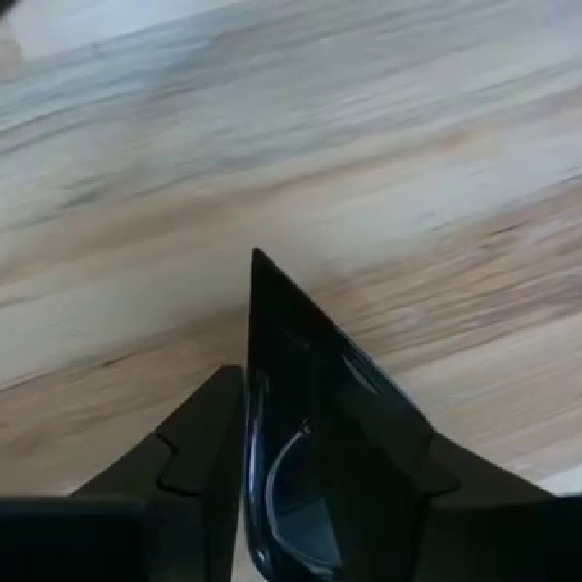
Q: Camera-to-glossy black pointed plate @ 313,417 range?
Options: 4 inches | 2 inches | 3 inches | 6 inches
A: 4 inches
